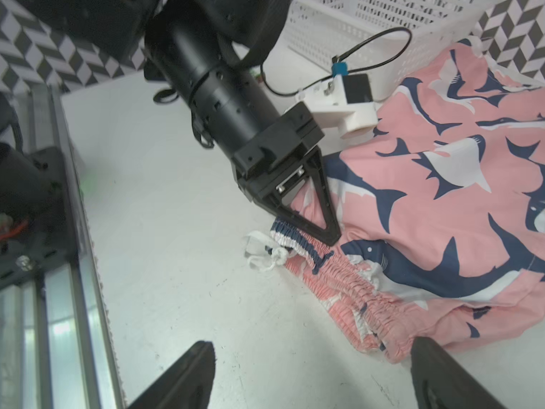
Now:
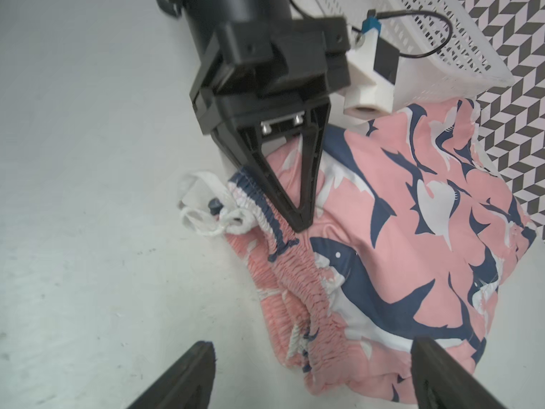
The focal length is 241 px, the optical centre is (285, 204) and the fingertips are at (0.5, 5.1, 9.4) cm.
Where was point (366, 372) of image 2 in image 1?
[431, 320]
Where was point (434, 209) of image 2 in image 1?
[456, 165]
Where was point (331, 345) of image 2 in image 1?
[387, 314]
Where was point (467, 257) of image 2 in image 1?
[517, 188]
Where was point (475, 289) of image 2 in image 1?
[534, 213]
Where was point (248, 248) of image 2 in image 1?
[301, 268]
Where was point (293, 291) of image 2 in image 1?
[337, 288]
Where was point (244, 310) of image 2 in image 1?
[311, 312]
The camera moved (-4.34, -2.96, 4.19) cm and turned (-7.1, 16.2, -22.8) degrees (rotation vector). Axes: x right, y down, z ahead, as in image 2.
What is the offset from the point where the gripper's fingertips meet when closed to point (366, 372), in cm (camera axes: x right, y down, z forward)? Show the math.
Match in image 1: (431, 320)
Lens distortion: small
Without the rotation = (431, 320) rotated by (7.1, -16.2, 22.8) degrees = (305, 305)
Shift in y = 305 − 372 = -67 px
Pixels from centre = 305 − 204 = 101 px
Depth = (focal length × move down − pixels from centre × move ahead) ÷ shift = (241 × (-2.96) − 101 × 4.19) ÷ (-67) = (-713.36 − 423.19) ÷ (-67) = -1136.55 ÷ (-67) = 17.0 cm
Right of the camera ≈ 5.7 cm
Down from the camera ≈ 11.0 cm
From the fingertips = (right, down, depth) − fingertips = (5.7, 11.0, 17.0) − (0.5, 5.1, 9.4) = (5.2, 5.9, 7.6) cm
Between the fingers? no
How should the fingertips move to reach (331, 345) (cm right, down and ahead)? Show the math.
Match in image 1: (387, 314)
Lens distortion: small
Without the rotation = (387, 314) rotated by (7.1, -16.2, 22.8) degrees = (273, 291)
Shift in x = 273 − 331 = -58 px
Pixels from centre = 273 − 285 = -12 px
Depth = (focal length × move right − pixels from centre × move ahead) ÷ shift = (241 × (-4.34) − (-12) × 4.19) ÷ (-58) = (-1045.94 − (-50.28)) ÷ (-58) = -995.66 ÷ (-58) = 17.2 cm
Right of the camera ≈ 3.3 cm
Down from the camera ≈ 9.4 cm
From the fingertips = (right, down, depth) − fingertips = (3.3, 9.4, 17.2) − (0.5, 5.1, 9.4) = (2.8, 4.3, 7.8) cm
Between the fingers? no
